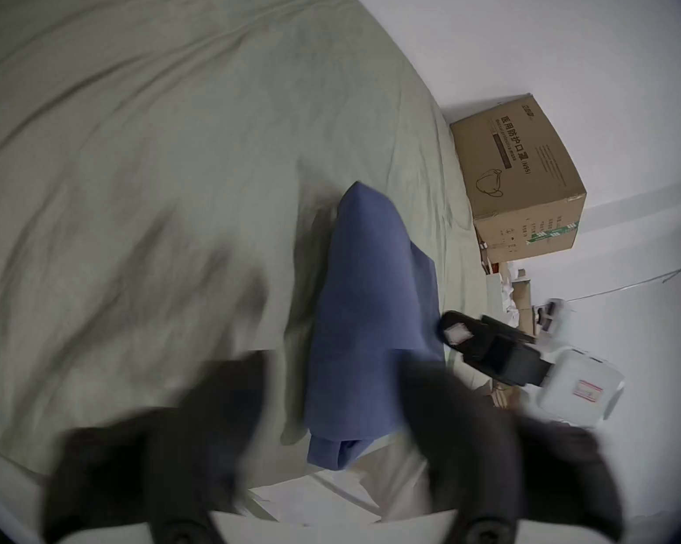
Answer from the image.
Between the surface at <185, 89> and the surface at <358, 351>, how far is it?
205 millimeters.
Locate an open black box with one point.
Not in this picture.
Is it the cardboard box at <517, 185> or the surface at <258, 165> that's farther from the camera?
The cardboard box at <517, 185>.
